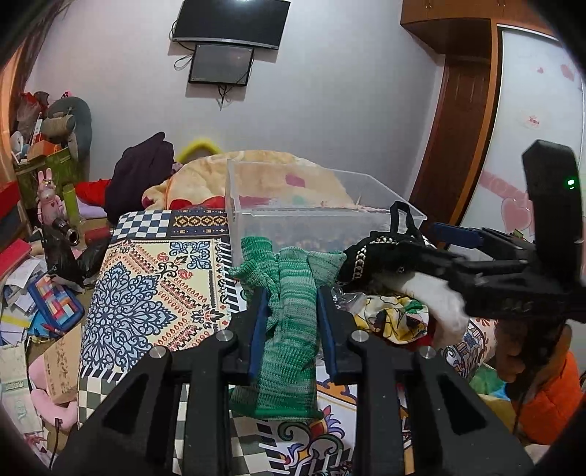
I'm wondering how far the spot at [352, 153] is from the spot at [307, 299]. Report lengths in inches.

Somewhere around 77 inches.

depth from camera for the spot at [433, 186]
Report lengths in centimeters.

194 centimeters.

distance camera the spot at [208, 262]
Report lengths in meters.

Close to 0.24 meters.

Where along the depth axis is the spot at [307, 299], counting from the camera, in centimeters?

The spot at [307, 299] sits about 12 centimeters away.

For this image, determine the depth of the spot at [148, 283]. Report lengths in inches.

Maybe 7 inches.

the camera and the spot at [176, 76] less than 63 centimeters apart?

No.

